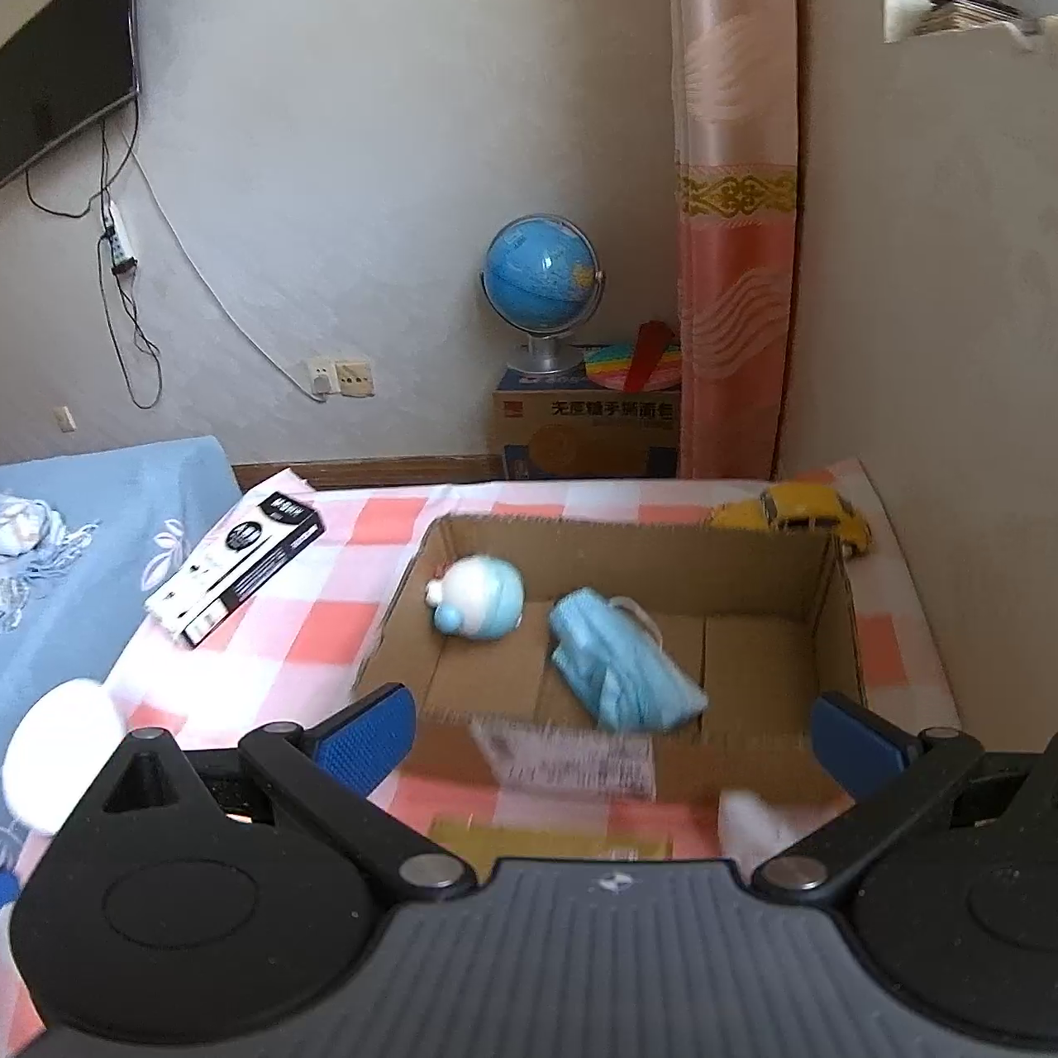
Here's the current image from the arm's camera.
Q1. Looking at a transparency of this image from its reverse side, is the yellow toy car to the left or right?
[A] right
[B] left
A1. [B]

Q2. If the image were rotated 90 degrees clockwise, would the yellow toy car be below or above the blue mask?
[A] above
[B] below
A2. [B]

